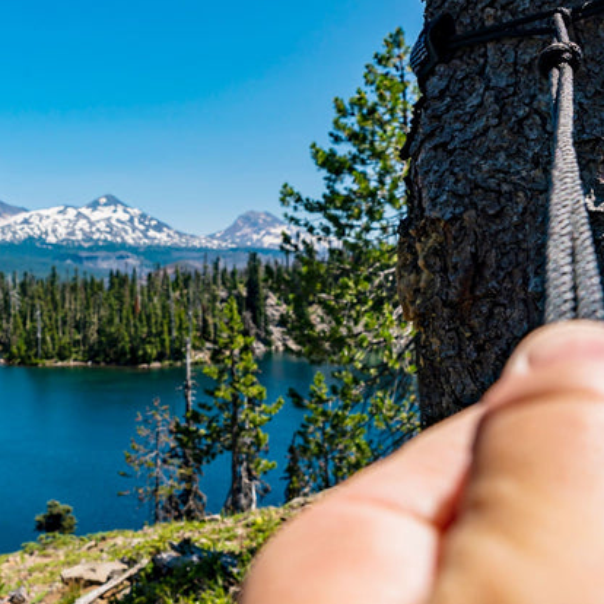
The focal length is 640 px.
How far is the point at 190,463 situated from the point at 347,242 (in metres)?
13.3

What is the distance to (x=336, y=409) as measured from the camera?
20.6 metres

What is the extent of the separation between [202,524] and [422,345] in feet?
32.3

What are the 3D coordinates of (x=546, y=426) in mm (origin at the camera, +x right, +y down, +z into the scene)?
(172, 88, 440)

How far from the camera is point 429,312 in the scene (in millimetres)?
1979

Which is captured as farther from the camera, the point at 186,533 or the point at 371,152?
the point at 371,152

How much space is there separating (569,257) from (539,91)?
3.05 feet

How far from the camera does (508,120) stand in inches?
68.0

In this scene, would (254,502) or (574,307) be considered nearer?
(574,307)

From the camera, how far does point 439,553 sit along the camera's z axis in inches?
17.8

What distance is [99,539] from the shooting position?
13487 mm

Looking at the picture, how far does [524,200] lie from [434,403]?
728mm

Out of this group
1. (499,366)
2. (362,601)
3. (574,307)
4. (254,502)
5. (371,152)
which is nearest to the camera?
(362,601)

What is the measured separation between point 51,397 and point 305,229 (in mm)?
57435

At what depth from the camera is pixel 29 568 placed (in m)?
10.6

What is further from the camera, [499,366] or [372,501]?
[499,366]

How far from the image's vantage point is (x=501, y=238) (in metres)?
1.75

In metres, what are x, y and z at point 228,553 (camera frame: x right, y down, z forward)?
(-0.69, 2.53, 7.08)

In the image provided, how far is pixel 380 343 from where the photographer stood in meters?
16.9

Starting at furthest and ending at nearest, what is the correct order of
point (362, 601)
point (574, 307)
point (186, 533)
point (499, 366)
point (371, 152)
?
point (371, 152) → point (186, 533) → point (499, 366) → point (574, 307) → point (362, 601)

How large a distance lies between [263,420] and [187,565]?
17994 mm

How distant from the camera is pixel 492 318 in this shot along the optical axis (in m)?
1.78

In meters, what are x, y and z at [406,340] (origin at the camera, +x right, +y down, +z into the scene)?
(0.95, 0.34, 5.74)
